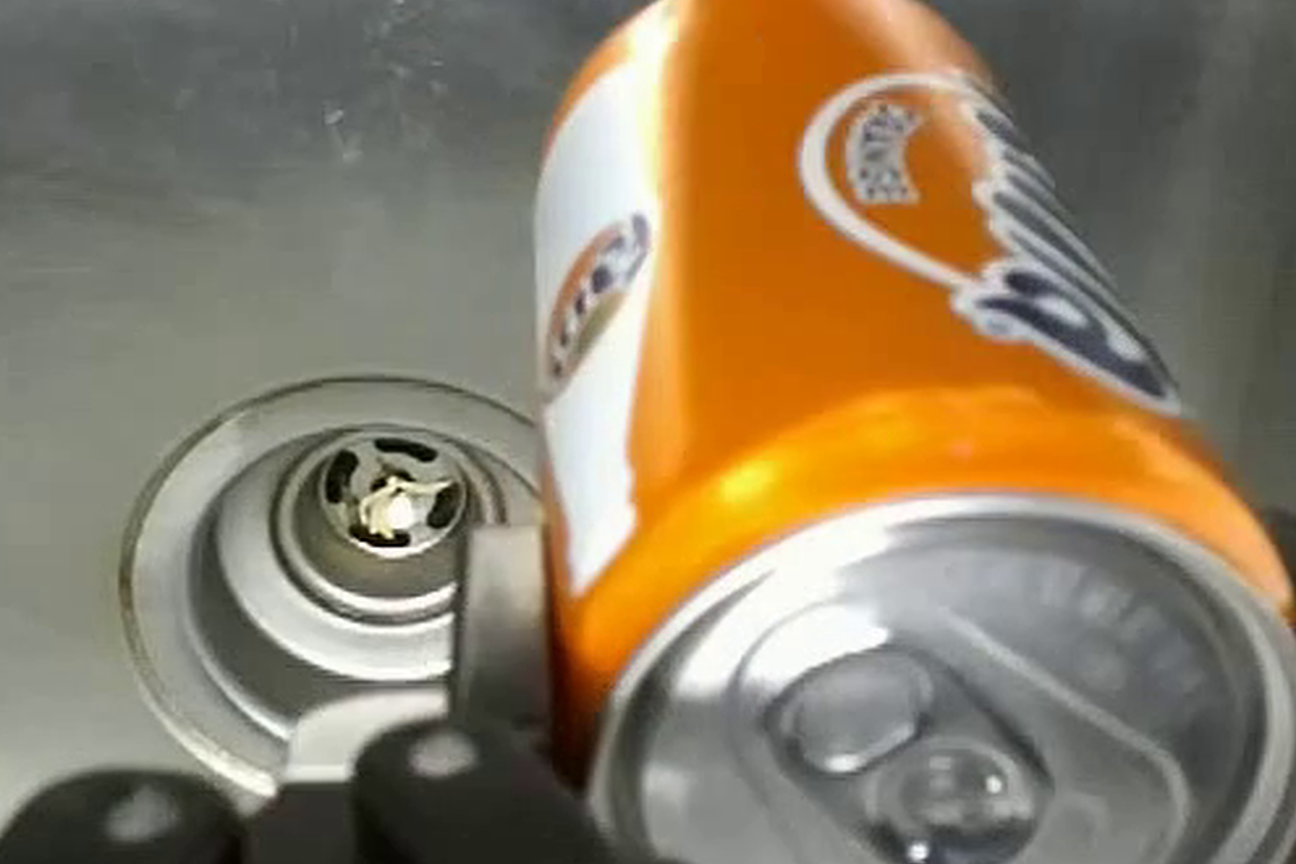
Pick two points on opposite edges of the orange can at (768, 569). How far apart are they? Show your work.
Physical size ≈ 5.3 cm
Edge pixels: (558, 697), (1147, 340)
Size in the image = √((1147 − 558)² + (697 − 340)²) = 689 px
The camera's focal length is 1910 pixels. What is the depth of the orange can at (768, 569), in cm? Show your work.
Distance from the camera = focal length × physical size ÷ size in the image = 1910 × 5.3 ÷ 689 = 14.7 cm
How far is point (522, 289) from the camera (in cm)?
39.4
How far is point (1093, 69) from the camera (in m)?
0.37
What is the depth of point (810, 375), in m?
0.14
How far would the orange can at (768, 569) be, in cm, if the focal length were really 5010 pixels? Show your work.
Distance from the camera = focal length × physical size ÷ size in the image = 5010 × 5.3 ÷ 689 = 38.5 cm
